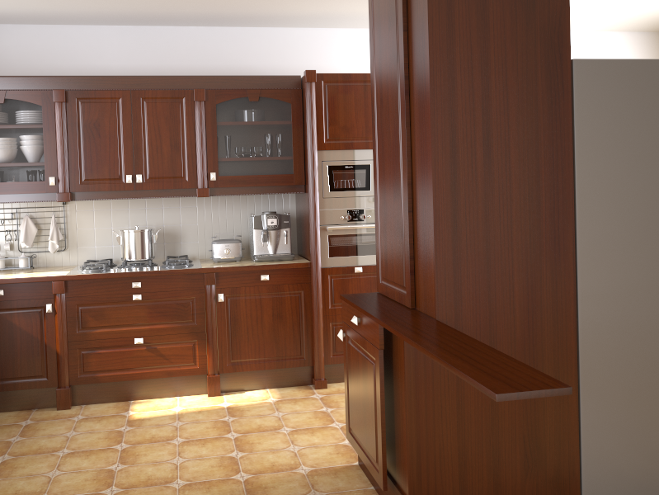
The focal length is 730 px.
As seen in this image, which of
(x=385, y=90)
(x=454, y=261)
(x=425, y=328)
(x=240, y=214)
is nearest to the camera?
(x=425, y=328)

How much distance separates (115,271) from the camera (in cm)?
448

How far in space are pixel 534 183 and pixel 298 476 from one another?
5.47 feet

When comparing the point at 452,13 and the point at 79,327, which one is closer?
the point at 452,13

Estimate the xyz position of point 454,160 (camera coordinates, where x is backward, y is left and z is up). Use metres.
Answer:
(-2.66, -0.46, 0.32)

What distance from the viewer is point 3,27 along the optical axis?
478 cm

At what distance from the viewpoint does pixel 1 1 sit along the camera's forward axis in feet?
13.8

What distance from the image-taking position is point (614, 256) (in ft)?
9.29

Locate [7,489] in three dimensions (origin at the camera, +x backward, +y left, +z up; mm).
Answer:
(-3286, 1429, -1070)

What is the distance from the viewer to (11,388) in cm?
441

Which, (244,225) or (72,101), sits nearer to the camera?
(72,101)

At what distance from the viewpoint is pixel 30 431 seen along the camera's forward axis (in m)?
4.06

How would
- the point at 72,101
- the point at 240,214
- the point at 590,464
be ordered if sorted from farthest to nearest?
the point at 240,214 → the point at 72,101 → the point at 590,464

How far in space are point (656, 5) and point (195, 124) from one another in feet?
10.4

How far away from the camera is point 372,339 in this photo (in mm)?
2875

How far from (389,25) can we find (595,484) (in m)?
2.00

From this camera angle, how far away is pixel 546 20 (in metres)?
2.70

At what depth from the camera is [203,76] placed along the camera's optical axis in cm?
463

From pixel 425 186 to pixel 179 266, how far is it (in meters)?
2.34

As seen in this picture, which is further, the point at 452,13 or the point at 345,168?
the point at 345,168

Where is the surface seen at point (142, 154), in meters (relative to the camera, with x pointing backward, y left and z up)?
(-4.58, 1.18, 0.59)

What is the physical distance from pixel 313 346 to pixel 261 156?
50.2 inches

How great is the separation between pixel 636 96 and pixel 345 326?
5.10ft
